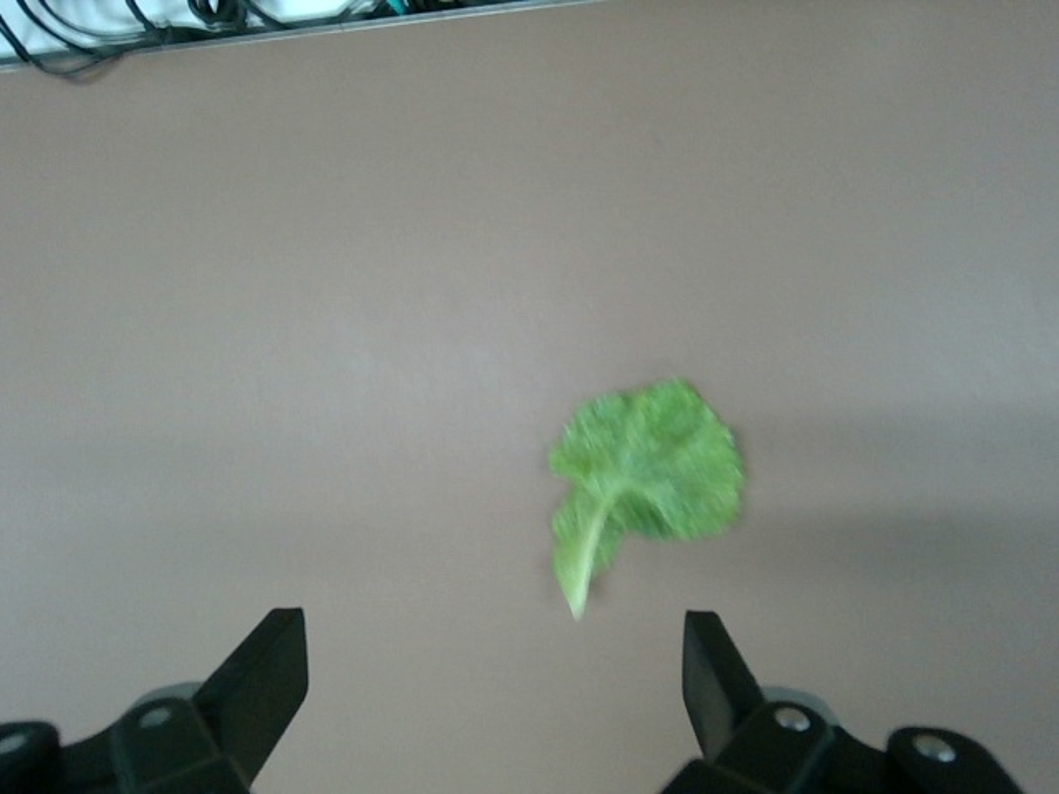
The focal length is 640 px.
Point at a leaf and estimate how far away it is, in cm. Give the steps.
Position in the image: (649, 459)
Endpoints: (553, 528), (724, 425)
Span in the image = sqrt((724 - 553)^2 + (528 - 425)^2) = 200 px
Physical span ≈ 14.2 cm
Depth = focal length * physical span / span in the image = 640 * 14.2 / 200 = 45.4 cm
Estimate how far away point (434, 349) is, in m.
0.485
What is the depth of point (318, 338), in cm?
50.1
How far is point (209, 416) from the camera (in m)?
0.518
